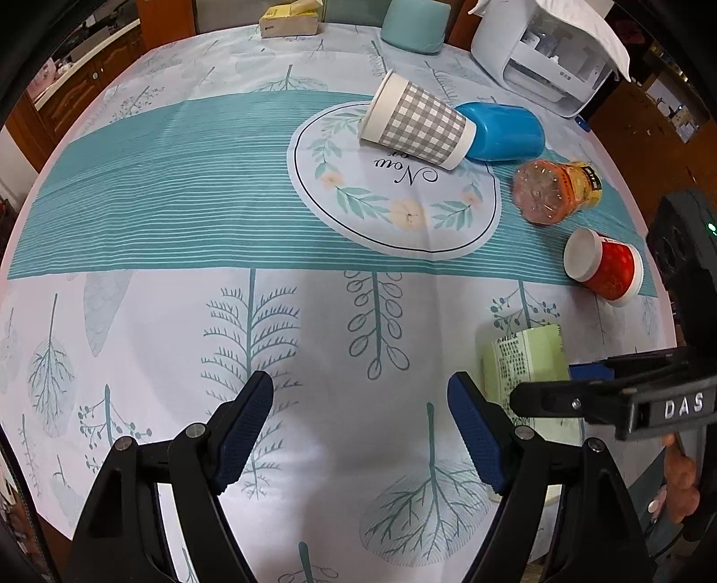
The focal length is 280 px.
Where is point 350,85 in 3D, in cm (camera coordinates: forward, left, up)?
(25.3, 0.8, 26.1)

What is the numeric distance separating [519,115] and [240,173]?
277mm

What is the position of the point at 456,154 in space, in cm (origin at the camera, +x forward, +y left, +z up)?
(18.9, -8.0, 12.1)

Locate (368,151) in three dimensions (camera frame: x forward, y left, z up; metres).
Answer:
(0.217, -0.010, 0.135)

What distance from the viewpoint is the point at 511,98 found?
331 mm

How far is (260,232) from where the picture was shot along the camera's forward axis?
0.179m

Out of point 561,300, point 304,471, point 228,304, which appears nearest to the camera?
point 304,471

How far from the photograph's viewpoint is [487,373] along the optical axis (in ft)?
0.540

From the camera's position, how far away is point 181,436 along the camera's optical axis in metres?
0.066

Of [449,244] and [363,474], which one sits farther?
[449,244]

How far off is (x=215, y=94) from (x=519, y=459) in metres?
0.398

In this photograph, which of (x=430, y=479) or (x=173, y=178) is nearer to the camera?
(x=430, y=479)

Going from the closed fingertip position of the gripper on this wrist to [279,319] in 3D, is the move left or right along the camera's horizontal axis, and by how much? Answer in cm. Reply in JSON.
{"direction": "left", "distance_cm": 4.7}

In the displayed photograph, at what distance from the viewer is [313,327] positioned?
0.166 metres

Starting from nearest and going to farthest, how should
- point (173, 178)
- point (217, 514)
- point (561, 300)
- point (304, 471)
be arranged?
point (217, 514)
point (304, 471)
point (173, 178)
point (561, 300)

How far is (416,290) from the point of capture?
0.601ft

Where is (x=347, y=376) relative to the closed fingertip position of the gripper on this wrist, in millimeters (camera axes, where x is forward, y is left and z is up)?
(30, 5, -8)

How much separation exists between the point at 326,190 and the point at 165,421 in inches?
7.86

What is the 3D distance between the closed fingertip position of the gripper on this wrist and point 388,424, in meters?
0.049

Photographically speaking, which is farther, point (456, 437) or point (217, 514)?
point (456, 437)

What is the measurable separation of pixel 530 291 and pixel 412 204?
4.90 inches

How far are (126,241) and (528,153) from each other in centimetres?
38.7

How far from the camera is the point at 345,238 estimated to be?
187 millimetres

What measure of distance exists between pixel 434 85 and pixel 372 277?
0.324 meters

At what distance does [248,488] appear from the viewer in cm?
13.0

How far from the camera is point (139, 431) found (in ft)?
0.410

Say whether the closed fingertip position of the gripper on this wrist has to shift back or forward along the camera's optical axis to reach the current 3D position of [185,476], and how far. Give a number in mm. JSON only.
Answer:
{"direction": "back", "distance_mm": 80}
